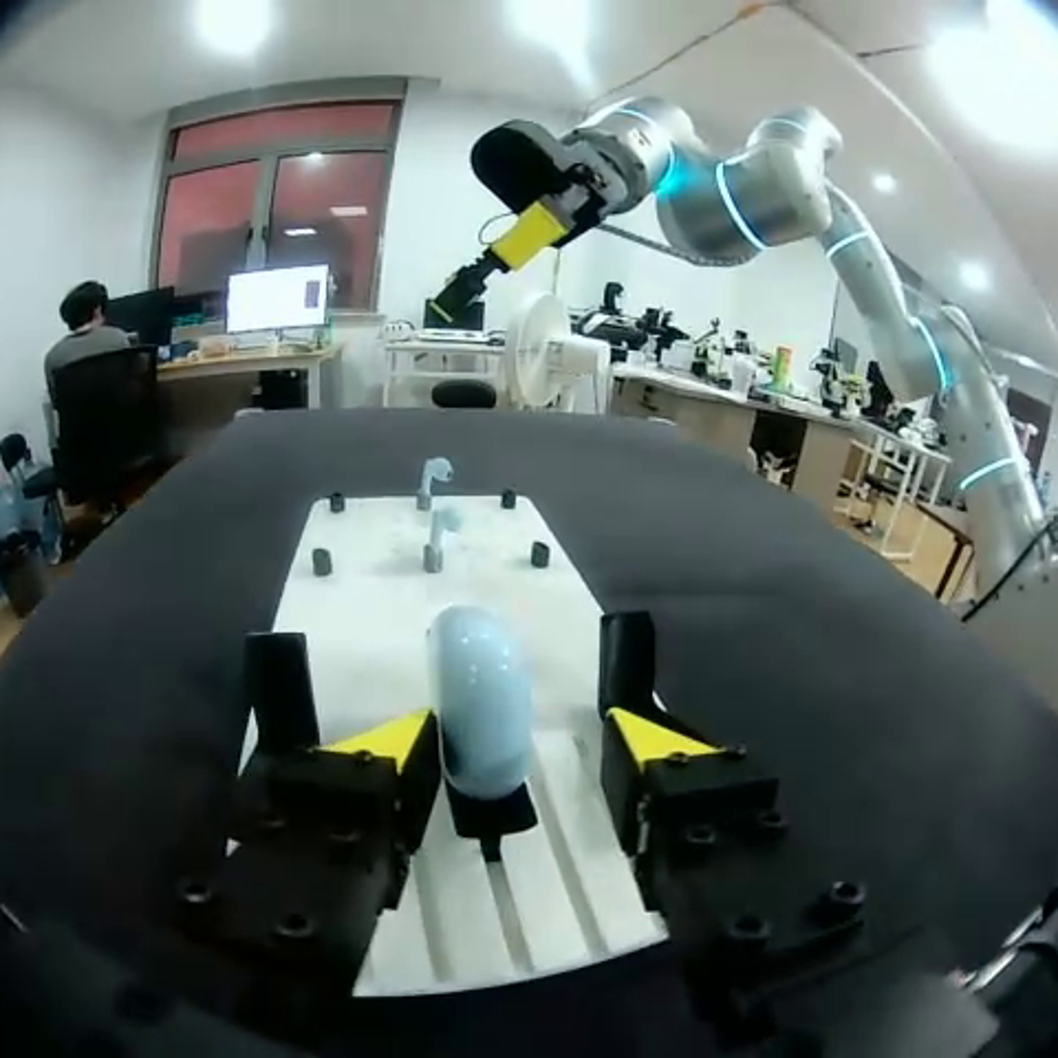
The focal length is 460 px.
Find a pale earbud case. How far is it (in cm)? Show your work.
Location: (481, 693)
Edges: (434, 707), (531, 697)
Apparent span = √((531 − 434)² + (707 − 697)²) = 98 px
True span ≈ 2.3 cm
Distance = focal length × true span ÷ apparent span = 460 × 2.3 ÷ 98 = 10.8 cm
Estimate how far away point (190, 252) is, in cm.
195.1
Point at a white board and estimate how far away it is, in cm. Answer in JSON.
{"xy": [369, 578], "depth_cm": 23.3}
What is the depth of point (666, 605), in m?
0.245
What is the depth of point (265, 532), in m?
0.272
